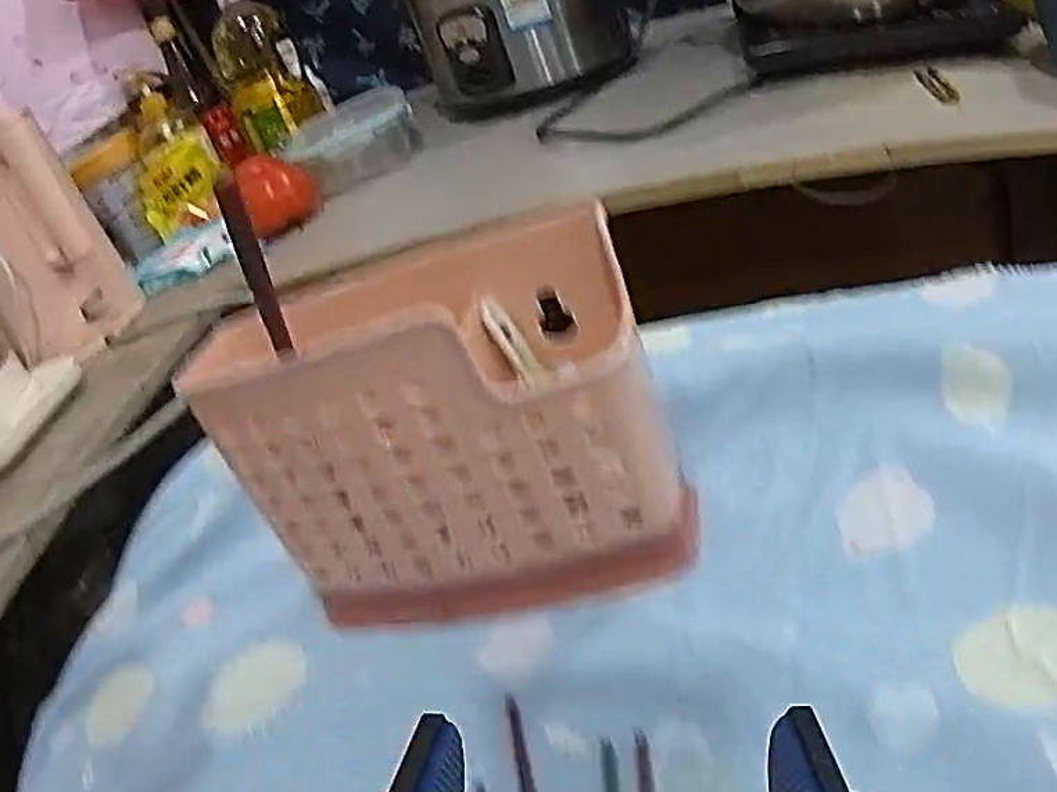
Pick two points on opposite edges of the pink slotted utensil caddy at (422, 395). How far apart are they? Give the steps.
True size ≈ 16.0 cm
Edges: (384, 261), (486, 614)
Size in the image = √((486 - 384)² + (614 - 261)²) = 367 px
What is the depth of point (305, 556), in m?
0.382
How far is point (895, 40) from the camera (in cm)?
68.3
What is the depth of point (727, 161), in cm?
61.9
